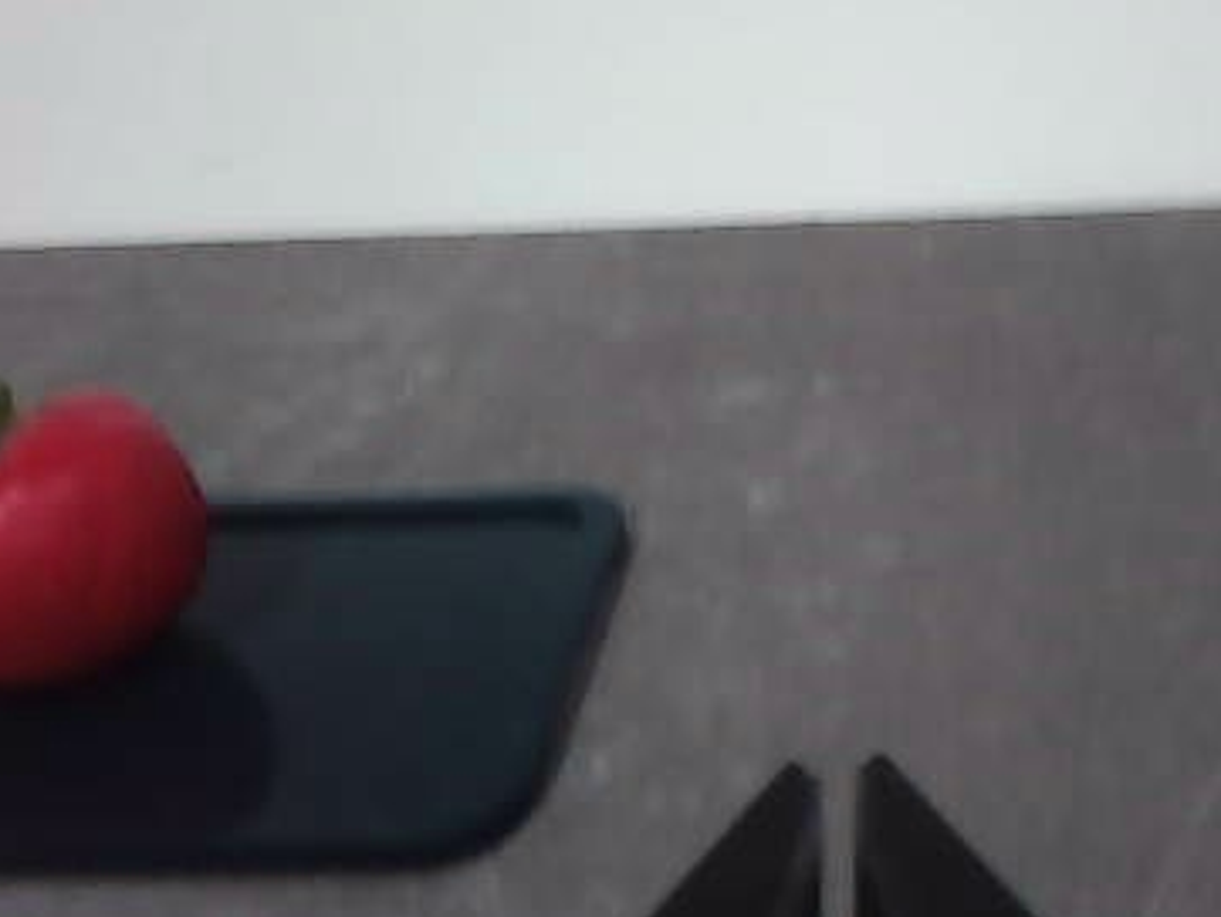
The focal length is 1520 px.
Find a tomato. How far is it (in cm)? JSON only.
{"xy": [25, 549], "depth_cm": 36.2}
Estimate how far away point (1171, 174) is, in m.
0.703
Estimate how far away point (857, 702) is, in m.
0.378
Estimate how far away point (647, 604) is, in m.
0.424
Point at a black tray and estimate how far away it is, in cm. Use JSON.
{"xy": [353, 702], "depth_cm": 38.4}
